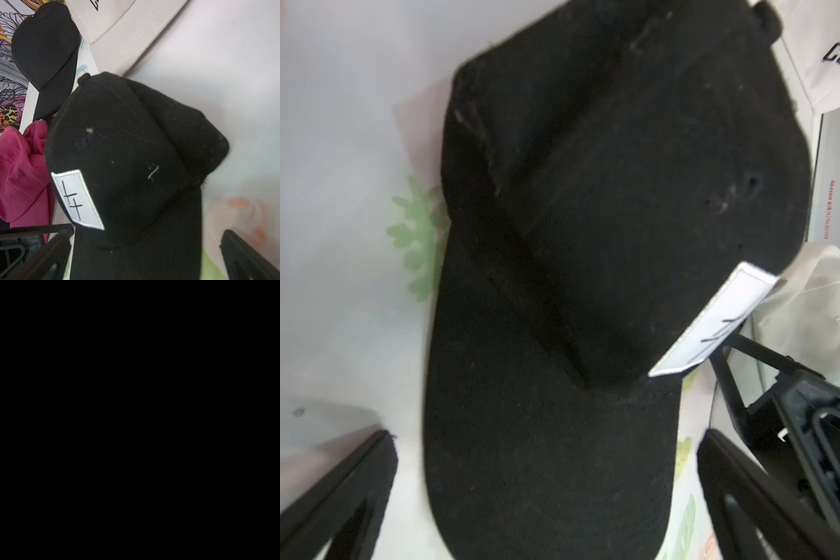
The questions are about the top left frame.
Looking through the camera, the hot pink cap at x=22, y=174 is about 24cm away.
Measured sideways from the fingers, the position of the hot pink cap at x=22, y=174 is 19cm to the left.
